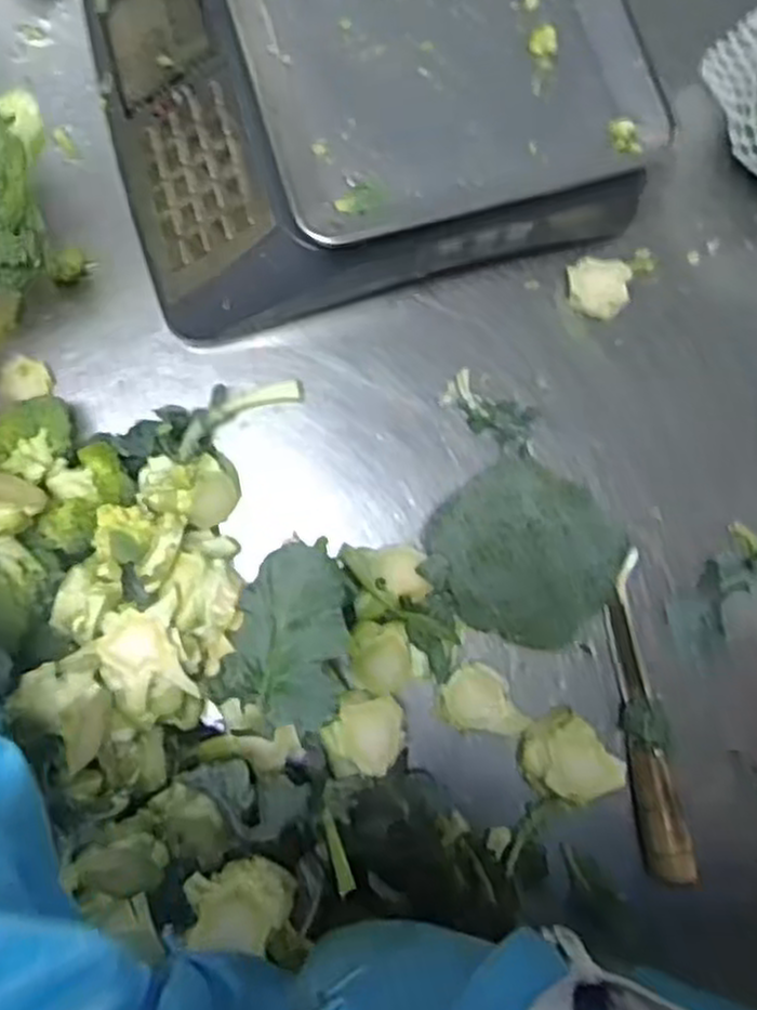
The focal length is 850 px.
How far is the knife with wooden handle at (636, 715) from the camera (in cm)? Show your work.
Edge pixels: (625, 557), (689, 886)
True span ≈ 21.7 cm
Apparent span = sqrt((689 - 625)^2 + (886 - 557)^2) = 335 px
Distance from the camera = focal length * true span / apparent span = 850 * 21.7 / 335 = 55.1 cm
